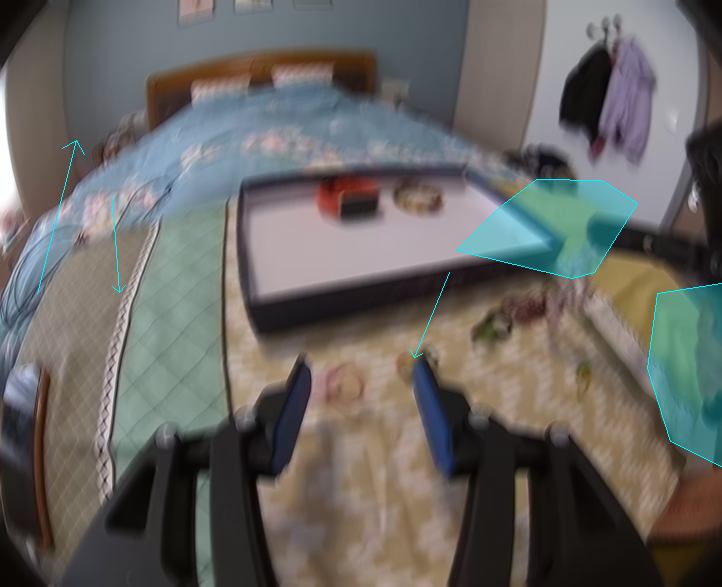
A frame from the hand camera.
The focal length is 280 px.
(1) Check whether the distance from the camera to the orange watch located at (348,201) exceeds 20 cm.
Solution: yes
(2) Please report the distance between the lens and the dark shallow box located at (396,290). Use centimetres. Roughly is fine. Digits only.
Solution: 18
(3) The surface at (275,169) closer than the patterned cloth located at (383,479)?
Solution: no
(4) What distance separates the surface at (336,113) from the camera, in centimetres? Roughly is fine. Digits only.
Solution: 133
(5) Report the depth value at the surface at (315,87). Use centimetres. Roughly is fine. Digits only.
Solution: 149
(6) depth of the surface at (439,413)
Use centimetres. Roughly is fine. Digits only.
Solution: 8
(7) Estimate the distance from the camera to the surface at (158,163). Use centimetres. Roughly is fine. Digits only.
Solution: 70
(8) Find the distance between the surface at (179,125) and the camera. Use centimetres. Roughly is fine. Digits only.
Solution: 109
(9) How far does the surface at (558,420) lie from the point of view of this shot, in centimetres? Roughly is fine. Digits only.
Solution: 13
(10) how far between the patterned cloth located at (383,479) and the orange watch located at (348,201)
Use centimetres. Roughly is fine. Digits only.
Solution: 23
